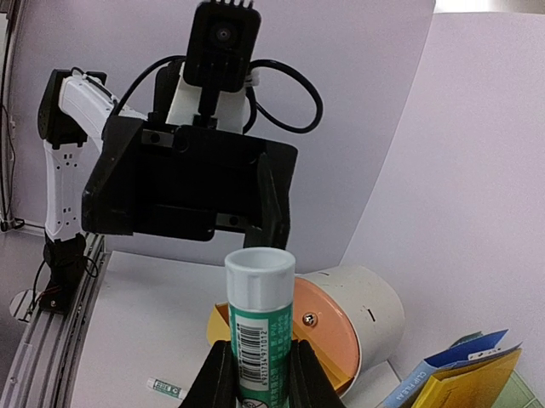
The distance from the camera to the point at (224, 280) comes out to 78.4 centimeters.
Of the two, the point at (489, 223) and the point at (406, 286), the farther is the point at (406, 286).
The point at (172, 159) has a depth from the camera of 16.7 centimeters.
The point at (216, 279) appears at a camera distance of 77.9 centimeters.
The camera is separated from the point at (406, 230) by 72.1 centimeters.
From where the picture was taken, the point at (27, 220) is about 66.2 centimeters away.
